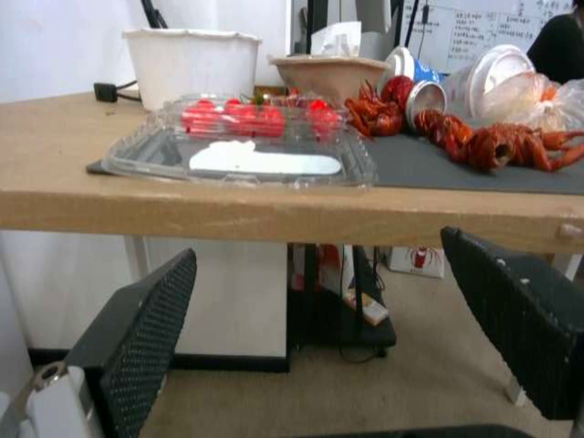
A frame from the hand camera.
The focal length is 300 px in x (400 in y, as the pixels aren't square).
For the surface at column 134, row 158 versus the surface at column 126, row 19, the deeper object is the surface at column 126, row 19.
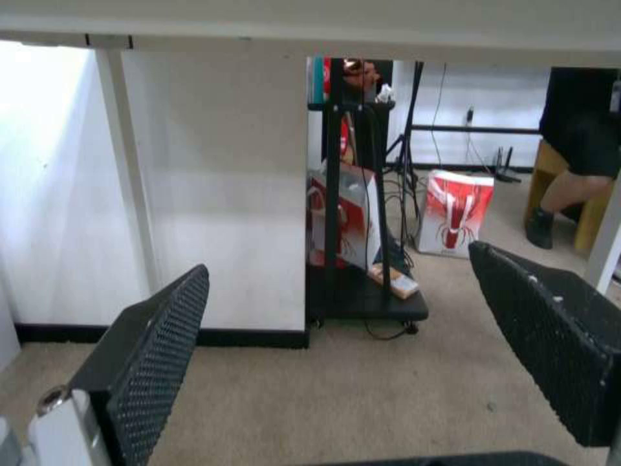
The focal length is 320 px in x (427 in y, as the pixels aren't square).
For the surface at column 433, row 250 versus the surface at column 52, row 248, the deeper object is the surface at column 433, row 250.
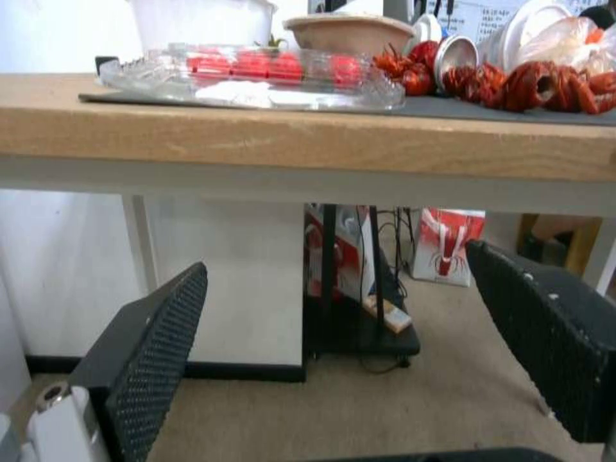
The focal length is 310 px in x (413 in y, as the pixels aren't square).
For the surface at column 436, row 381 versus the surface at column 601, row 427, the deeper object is the surface at column 436, row 381.
